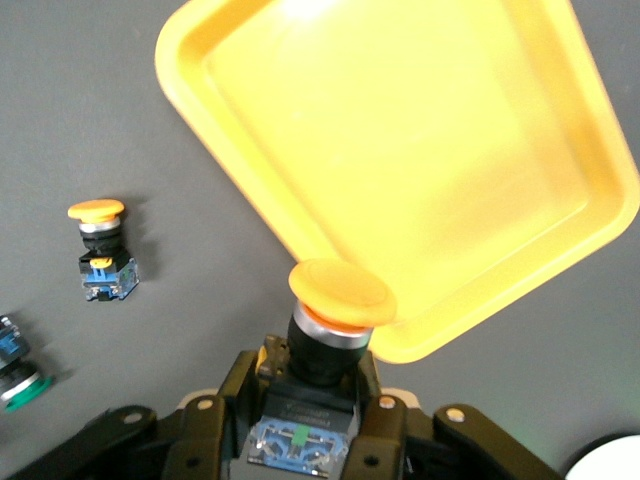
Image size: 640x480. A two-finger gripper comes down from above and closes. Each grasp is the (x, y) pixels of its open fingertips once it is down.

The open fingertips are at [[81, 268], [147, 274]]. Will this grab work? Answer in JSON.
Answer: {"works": true}

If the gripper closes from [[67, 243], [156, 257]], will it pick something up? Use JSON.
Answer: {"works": true}

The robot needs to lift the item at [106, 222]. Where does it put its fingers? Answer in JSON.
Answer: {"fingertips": [[79, 245], [141, 248]]}

